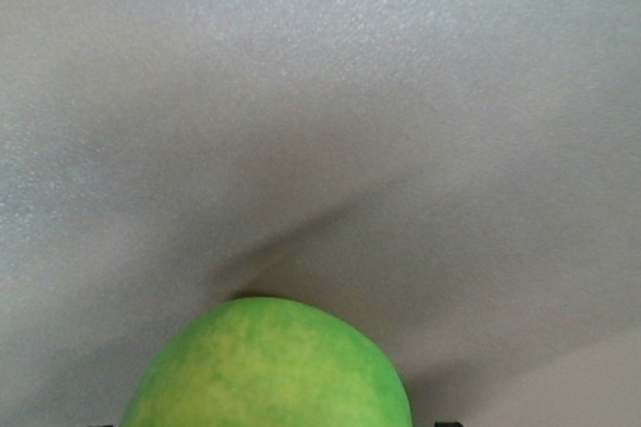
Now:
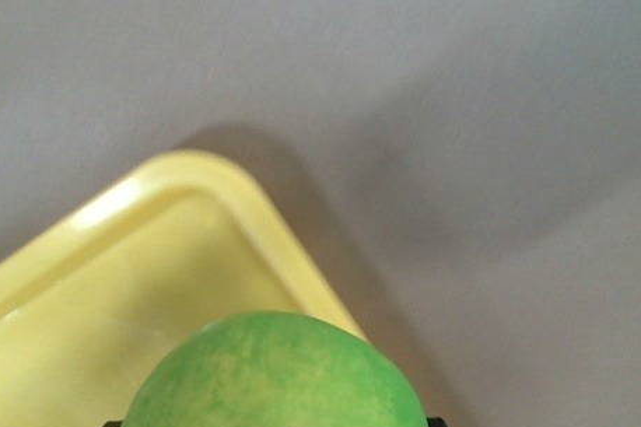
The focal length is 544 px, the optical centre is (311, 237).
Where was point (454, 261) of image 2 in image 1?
out of view
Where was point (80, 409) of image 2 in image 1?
out of view
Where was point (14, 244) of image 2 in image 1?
out of view
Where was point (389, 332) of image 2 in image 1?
out of view
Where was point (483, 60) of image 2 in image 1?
out of view
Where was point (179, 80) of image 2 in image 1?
out of view
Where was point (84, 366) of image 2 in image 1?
out of view
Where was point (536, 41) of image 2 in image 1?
out of view
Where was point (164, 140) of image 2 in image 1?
out of view
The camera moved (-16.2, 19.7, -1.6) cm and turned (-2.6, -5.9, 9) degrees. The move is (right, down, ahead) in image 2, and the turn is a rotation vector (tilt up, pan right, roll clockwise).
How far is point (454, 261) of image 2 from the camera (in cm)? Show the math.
Same point in image 1: out of view, so can't triangulate
Estimated depth ≈ 26.8 cm
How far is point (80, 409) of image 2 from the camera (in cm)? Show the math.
Same point in image 1: out of view, so can't triangulate
Estimated depth ≈ 30.5 cm
